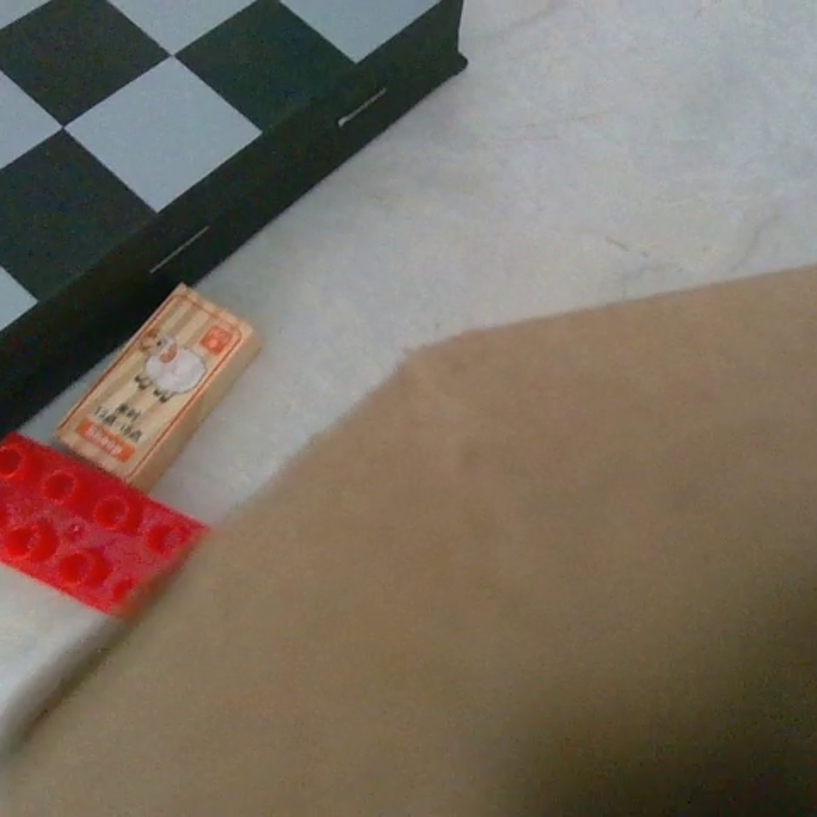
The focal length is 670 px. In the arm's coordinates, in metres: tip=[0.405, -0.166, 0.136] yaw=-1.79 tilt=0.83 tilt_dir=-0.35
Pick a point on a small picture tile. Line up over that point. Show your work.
Small picture tile: at (159, 383)
Spot straight below the gripper: (437, 664)
Offset right in the picture: about -0.086 m
Offset up in the picture: about 0.079 m
Picture right, in the arm's axes = (cos(yaw), sin(yaw)) = (cos(-1.79), sin(-1.79)) = (-0.217, -0.976)
Picture up, in the arm's axes = (-sin(yaw), cos(yaw)) = (0.976, -0.217)
Move = offset right * picture right + offset up * picture up = -0.086 * (-0.217, -0.976) + 0.079 * (0.976, -0.217) = (0.096, 0.067) m
Target = tip + move = (0.405, -0.166) + (0.096, 0.067) = (0.501, -0.099) m
Length of the move = sqrt(0.096^2 + 0.067^2) = 0.117 m
Lined up to begin with (within 0.02 m)? 0.117 >= 0.02, so no
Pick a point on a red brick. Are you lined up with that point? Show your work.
Red brick: at (63, 537)
Spot straight below the gripper: (437, 664)
Offset right in the picture: about -0.102 m
Offset up in the picture: about 0.032 m
Picture right, in the arm's axes = (cos(yaw), sin(yaw)) = (cos(-1.79), sin(-1.79)) = (-0.217, -0.976)
Picture up, in the arm's axes = (-sin(yaw), cos(yaw)) = (0.976, -0.217)
Move = offset right * picture right + offset up * picture up = -0.102 * (-0.217, -0.976) + 0.032 * (0.976, -0.217) = (0.053, 0.093) m
Target = tip + move = (0.405, -0.166) + (0.053, 0.093) = (0.458, -0.073) m
Length of the move = sqrt(0.053^2 + 0.093^2) = 0.107 m
Lined up (within 0.02 m)? 0.107 >= 0.02, so no
